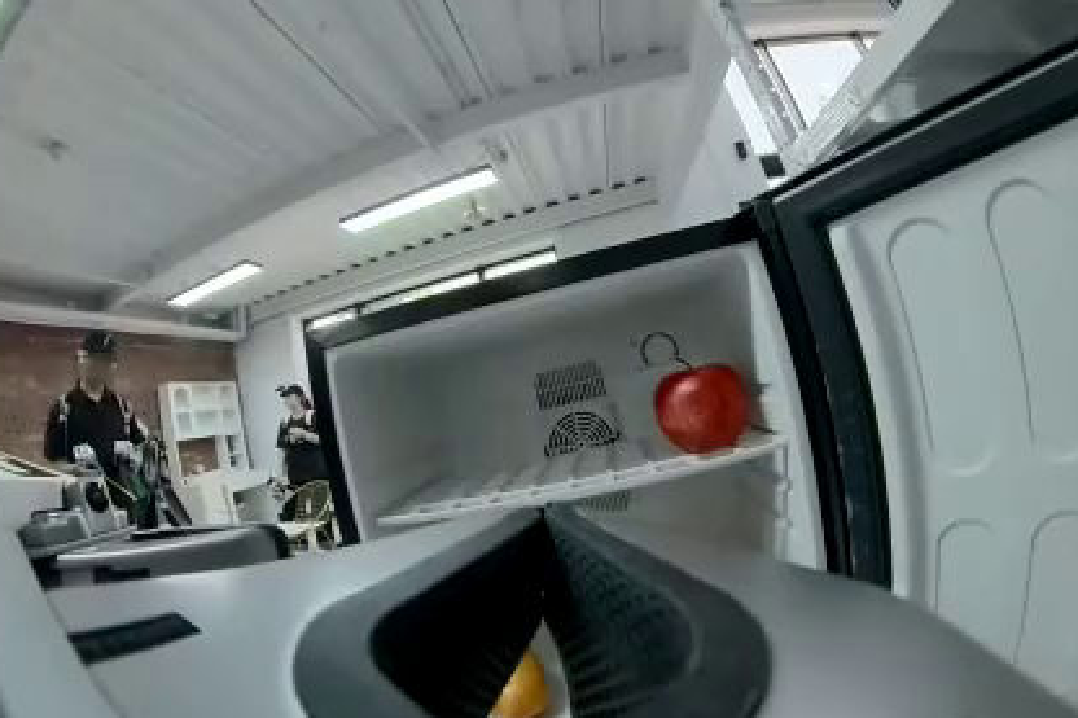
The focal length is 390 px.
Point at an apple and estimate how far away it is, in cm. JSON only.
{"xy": [706, 410], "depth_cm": 28.9}
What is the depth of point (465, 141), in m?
2.299
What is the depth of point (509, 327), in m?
0.365
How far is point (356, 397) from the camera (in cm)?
33.7
